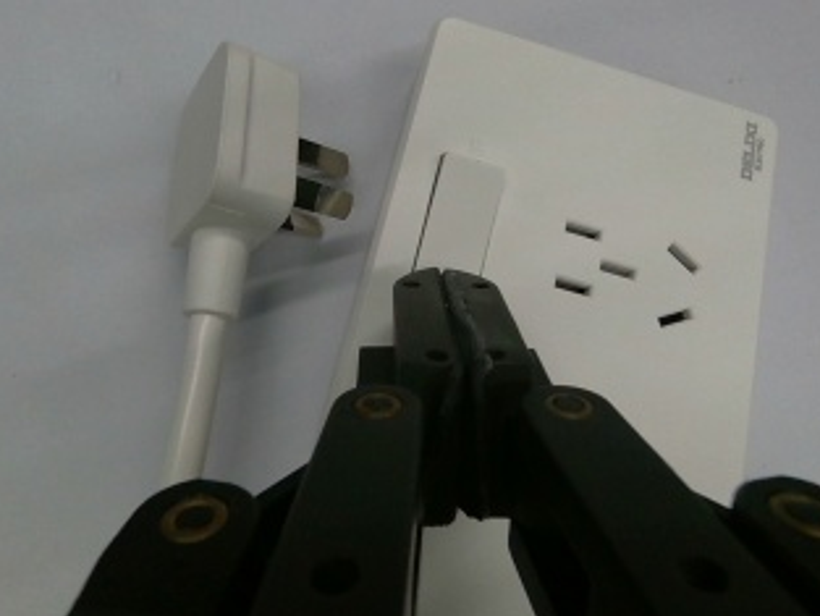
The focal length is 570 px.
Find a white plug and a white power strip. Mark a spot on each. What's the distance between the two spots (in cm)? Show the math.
White plug: pixel (242, 195), depth ≈ 10.5 cm
White power strip: pixel (577, 190), depth ≈ 12.4 cm
Gap across the image ≈ 6.8 cm
Depth gap = 12.4 - 10.5 = 1.9 cm
Total distance = √(gap across the image² + depth gap²) = √(6.8² + 1.9²) = 7.1 cm
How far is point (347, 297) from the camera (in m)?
0.139
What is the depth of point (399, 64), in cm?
15.3
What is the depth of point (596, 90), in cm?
13.0
